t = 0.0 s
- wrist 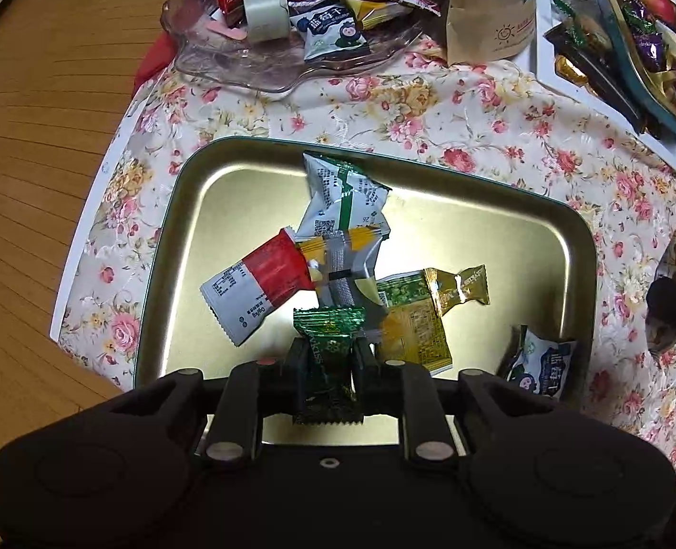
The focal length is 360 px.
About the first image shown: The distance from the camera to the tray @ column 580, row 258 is 22.9cm.
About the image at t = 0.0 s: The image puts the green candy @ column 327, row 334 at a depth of 14.8cm.
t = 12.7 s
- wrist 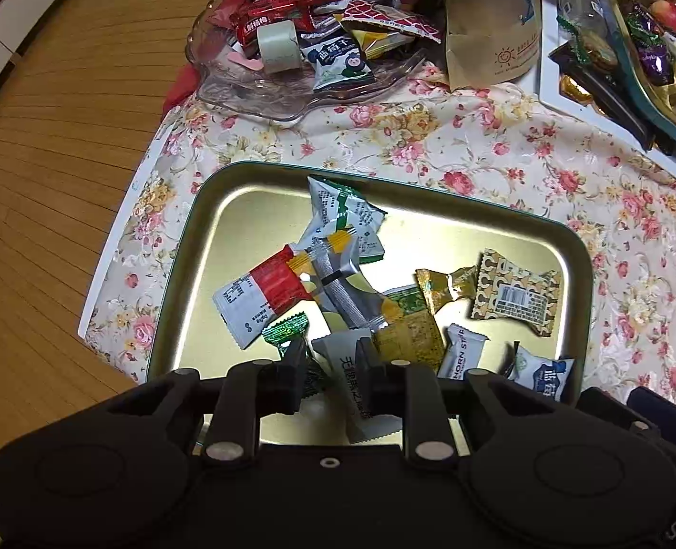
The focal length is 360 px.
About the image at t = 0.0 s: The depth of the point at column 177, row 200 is 21.7cm.
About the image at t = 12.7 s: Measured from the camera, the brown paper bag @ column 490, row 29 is 22.2cm away.
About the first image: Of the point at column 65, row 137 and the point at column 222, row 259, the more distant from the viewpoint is the point at column 65, row 137.
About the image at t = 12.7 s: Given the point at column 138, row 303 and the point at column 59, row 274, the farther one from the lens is the point at column 59, row 274.
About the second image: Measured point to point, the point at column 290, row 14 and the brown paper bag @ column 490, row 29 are 18.1cm apart.
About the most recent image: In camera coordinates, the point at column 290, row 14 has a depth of 26.5cm.
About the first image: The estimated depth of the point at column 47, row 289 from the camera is 53.5cm.
